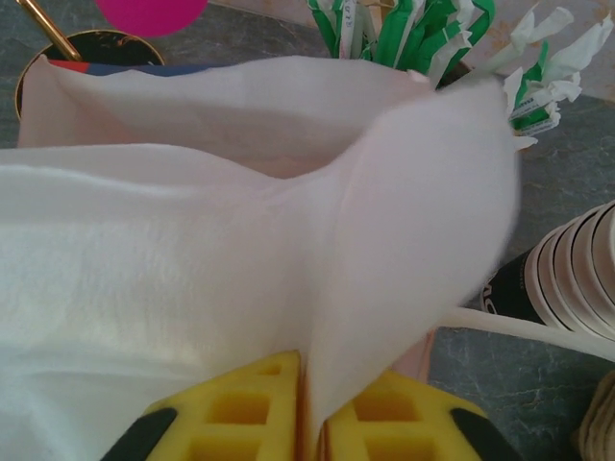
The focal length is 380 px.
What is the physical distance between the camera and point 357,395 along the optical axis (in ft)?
0.227

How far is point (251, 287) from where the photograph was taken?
103 millimetres

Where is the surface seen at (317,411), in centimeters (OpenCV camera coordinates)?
(0.1, 3.3, 6.6)

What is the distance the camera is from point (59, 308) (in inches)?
3.91

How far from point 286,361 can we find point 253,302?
0.025 metres

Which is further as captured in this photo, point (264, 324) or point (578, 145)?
point (578, 145)

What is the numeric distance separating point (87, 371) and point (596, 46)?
0.239 meters

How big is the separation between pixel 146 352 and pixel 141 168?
51 millimetres

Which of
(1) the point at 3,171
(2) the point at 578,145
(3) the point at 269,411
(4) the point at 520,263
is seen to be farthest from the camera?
(2) the point at 578,145

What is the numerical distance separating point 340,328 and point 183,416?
32mm

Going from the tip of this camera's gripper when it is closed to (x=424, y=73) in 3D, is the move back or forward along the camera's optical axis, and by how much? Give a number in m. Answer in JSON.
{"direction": "forward", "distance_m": 0.106}

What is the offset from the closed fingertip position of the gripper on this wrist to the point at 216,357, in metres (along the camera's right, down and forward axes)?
(-0.026, 0.001, 0.009)

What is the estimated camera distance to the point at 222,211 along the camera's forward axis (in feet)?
0.343

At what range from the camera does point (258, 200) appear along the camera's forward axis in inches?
4.19

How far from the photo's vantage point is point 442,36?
181 mm

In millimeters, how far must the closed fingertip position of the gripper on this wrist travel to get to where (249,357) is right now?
20

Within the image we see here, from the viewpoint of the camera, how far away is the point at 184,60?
0.429 meters

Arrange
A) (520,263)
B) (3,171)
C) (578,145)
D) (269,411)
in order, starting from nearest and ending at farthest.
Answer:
(269,411), (3,171), (520,263), (578,145)

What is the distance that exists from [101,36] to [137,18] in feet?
0.671

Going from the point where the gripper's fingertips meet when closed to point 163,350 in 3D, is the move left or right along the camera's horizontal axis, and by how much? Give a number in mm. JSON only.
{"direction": "left", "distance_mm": 41}

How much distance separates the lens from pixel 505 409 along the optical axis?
12.86 inches

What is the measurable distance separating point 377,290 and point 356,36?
0.159 meters

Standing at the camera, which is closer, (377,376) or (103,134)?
(377,376)

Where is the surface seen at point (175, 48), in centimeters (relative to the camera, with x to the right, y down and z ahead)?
(-15.8, -20.8, 43.4)

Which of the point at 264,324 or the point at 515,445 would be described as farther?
the point at 515,445

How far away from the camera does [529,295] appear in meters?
0.262

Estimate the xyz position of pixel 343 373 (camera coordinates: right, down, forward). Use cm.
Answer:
(0.6, 2.7, 7.0)
